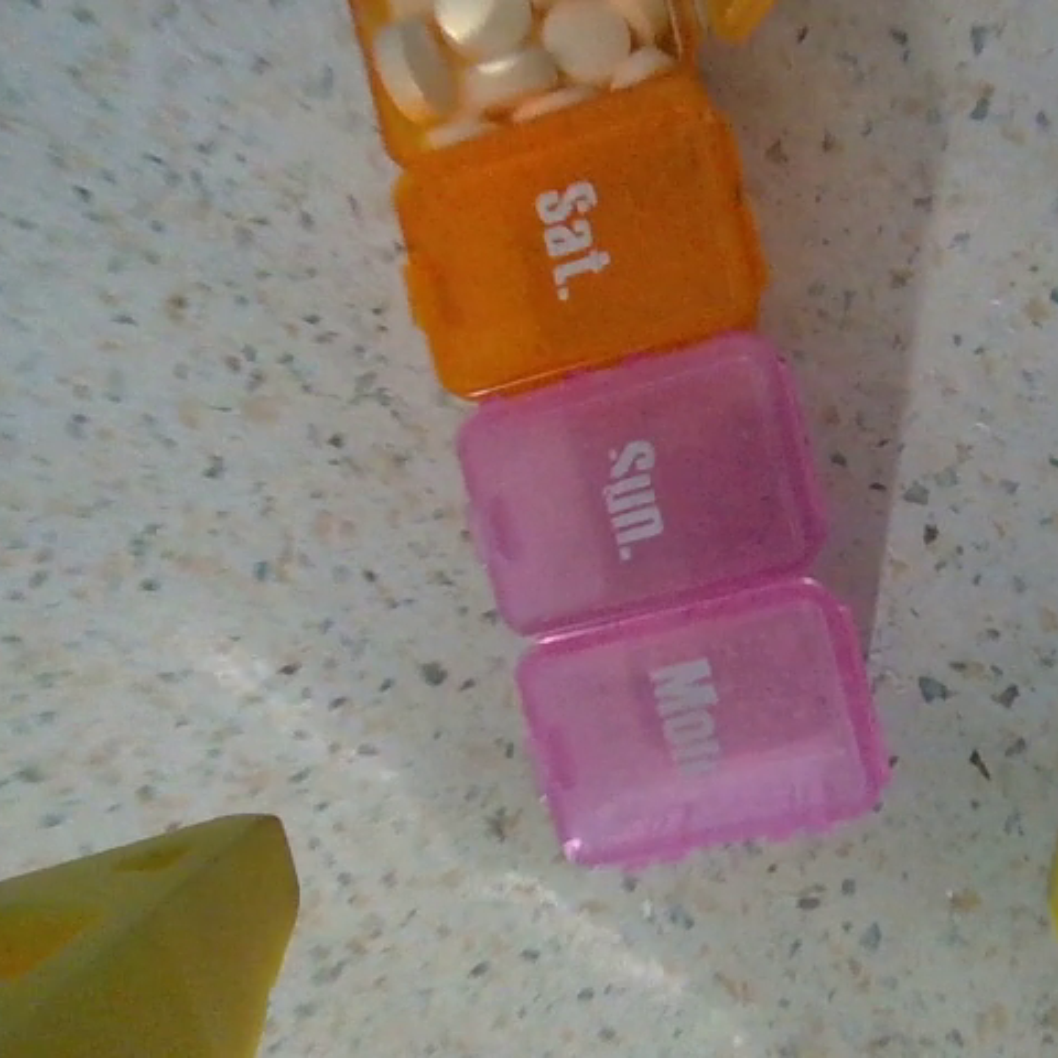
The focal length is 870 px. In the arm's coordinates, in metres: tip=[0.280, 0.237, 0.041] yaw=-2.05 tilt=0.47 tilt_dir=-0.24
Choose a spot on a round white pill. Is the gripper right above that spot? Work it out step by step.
Round white pill: pixel (501, 82)
Going straight down, the gripper lands at: (678, 834)
Gap right in the picture ≈ -0.019 m
Gap up in the picture ≈ 0.089 m
Picture right, in the arm's axes = (cos(yaw), sin(yaw)) = (cos(-2.05), sin(-2.05)) = (-0.461, -0.887)
Picture up, in the arm's axes = (-sin(yaw), cos(yaw)) = (0.887, -0.461)
Move = gap right × picture right + gap up × picture up = -0.019 × (-0.461, -0.887) + 0.089 × (0.887, -0.461) = (0.088, -0.024) m
Target = tip + move = (0.280, 0.237) + (0.088, -0.024) = (0.368, 0.213) m
Length of the move = √(0.088² + (-0.024)²) = 0.091 m
Lined up (within 0.02 m)? 0.091 ≥ 0.02, so no
